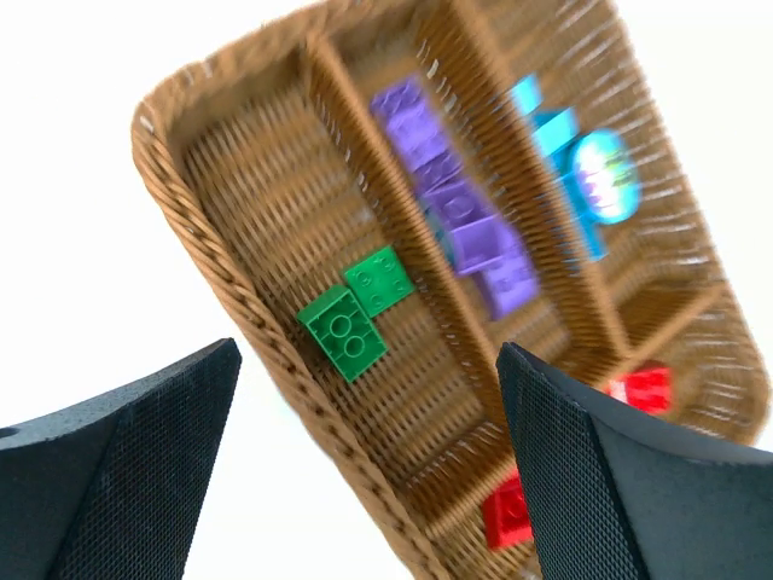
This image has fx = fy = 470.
- To push the red lego at (x=505, y=516) toward the green brick at (x=336, y=320), should I put my hand on the right or left side of the red lego at (x=505, y=516), as seen from the camera?
- right
- Does the red lego at (x=505, y=516) sit sideways between the green brick at (x=336, y=320) and the image's left edge?
- no
